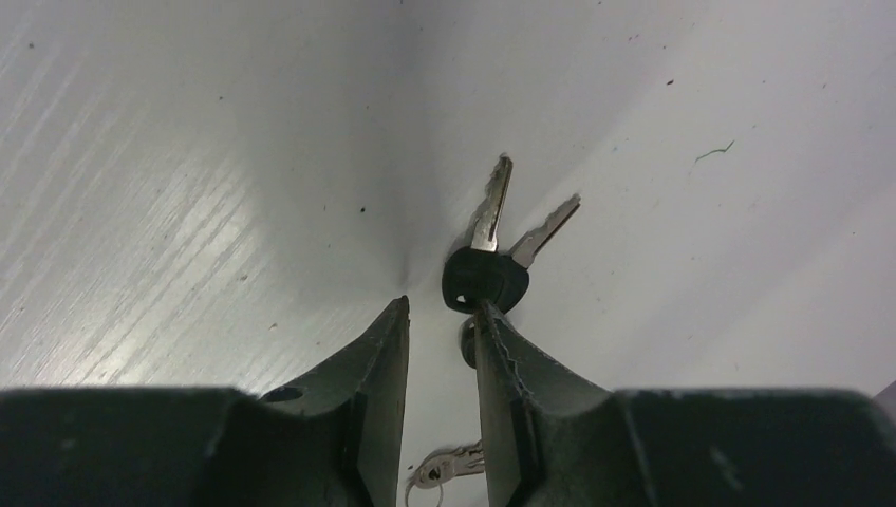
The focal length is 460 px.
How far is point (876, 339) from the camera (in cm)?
32.2
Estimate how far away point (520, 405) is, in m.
0.07
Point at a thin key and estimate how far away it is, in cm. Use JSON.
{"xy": [536, 238], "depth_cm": 16.4}
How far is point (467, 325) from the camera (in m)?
0.18
